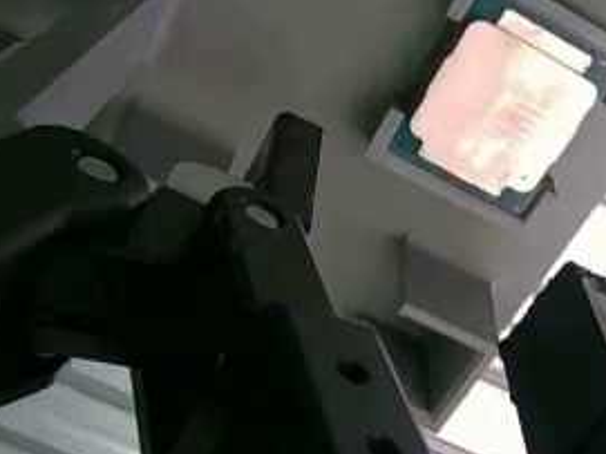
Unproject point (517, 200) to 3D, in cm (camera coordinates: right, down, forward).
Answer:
(6.5, -0.8, 26.5)

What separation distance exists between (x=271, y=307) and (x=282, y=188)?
3.4 cm

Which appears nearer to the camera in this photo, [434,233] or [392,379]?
[392,379]

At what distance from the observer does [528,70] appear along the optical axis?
0.798 feet

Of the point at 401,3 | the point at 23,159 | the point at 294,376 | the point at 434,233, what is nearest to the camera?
the point at 294,376

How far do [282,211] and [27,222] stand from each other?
0.034m

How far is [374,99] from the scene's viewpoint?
0.875ft

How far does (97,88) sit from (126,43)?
19 mm

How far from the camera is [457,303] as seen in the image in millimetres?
269

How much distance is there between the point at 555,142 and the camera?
0.824ft

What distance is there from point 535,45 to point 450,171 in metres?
0.043

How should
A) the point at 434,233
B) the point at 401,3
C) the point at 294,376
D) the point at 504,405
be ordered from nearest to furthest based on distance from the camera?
1. the point at 294,376
2. the point at 401,3
3. the point at 434,233
4. the point at 504,405

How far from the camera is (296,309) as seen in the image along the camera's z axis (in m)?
0.094

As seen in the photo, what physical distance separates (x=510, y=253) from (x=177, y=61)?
0.395 ft

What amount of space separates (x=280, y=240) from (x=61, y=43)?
95 millimetres

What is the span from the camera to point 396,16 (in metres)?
0.255

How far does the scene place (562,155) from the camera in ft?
0.875

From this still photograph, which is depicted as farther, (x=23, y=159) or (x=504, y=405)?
(x=504, y=405)

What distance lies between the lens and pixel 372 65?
0.860 ft

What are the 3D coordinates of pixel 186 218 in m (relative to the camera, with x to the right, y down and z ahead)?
(-0.015, -0.001, 0.117)

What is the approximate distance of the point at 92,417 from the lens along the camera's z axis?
0.343 metres

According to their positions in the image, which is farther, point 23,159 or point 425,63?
point 425,63

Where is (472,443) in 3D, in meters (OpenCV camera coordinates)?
(0.065, 0.083, 0.330)
